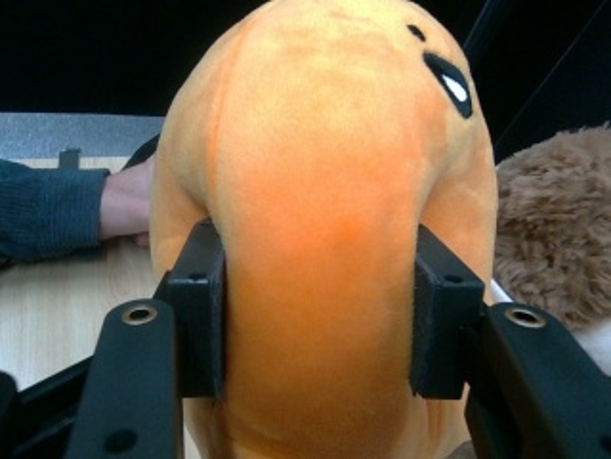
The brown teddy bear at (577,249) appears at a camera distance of 19.2 centimeters.
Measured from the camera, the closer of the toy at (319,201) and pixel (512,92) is the toy at (319,201).
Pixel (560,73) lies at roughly 124.6 centimeters from the camera.
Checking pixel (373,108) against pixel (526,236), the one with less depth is pixel (373,108).
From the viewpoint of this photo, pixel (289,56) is 8.5 centimeters away.
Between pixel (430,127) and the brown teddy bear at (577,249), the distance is 14.1 centimeters.
